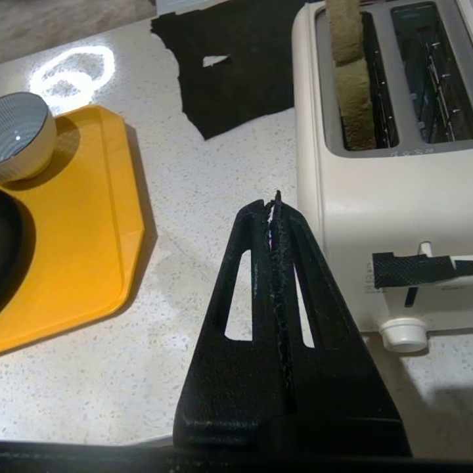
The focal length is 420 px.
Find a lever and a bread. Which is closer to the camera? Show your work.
Lever: at (429, 269), depth ≈ 21.3 cm
Bread: at (350, 85), depth ≈ 23.6 cm
Compare the depths: 21.3 < 23.6
Closer to the camera: lever
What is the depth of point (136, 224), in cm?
41.5
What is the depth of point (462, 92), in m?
0.251
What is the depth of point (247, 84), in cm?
53.3
